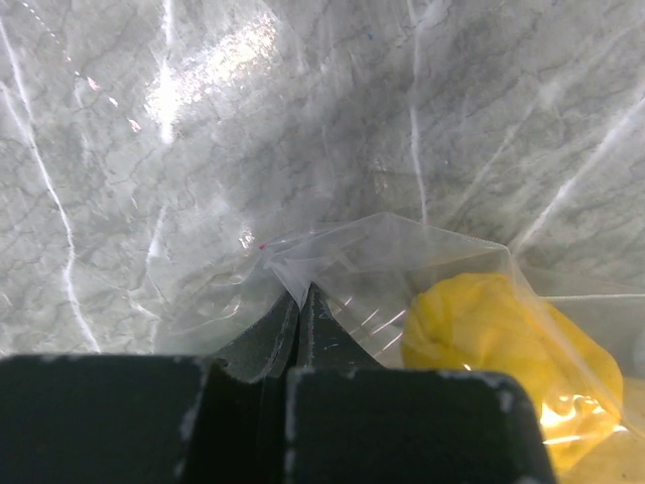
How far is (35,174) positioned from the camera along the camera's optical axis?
0.131 meters

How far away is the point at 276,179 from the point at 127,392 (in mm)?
106

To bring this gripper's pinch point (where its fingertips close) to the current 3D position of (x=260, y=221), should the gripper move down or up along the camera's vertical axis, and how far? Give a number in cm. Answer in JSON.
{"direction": "up", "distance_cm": 2.6}

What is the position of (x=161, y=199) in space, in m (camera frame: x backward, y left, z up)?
(-0.135, 0.055, 0.016)

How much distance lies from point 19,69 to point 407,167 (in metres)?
0.122

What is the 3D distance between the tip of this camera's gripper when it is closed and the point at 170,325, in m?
0.059

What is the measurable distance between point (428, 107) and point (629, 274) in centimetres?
10.5

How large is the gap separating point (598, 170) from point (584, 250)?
0.101ft

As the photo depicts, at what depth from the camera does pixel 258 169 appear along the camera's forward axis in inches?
5.14

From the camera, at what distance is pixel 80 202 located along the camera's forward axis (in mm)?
136

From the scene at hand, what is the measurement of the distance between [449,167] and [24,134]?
138 millimetres

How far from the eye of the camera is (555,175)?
0.131 m

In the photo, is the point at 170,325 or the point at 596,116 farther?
the point at 170,325

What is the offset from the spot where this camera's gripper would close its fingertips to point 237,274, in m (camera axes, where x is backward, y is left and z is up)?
(0.000, 0.026, 0.006)

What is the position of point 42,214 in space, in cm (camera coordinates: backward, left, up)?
(-13.8, 9.8, 1.1)

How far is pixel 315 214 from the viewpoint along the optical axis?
0.453 ft

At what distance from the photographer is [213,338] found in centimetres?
16.4

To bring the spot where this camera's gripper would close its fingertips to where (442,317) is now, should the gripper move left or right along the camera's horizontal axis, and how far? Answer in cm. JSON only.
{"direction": "right", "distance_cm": 4.5}

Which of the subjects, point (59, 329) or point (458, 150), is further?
point (59, 329)

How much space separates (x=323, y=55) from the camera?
0.375 ft

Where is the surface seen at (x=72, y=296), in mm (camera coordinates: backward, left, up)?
(-154, 98, -21)

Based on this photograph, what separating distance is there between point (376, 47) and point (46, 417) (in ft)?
0.377

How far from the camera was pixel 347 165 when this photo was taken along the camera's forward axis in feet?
0.426

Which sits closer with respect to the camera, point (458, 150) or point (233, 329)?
point (458, 150)

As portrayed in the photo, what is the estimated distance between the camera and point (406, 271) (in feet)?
0.478
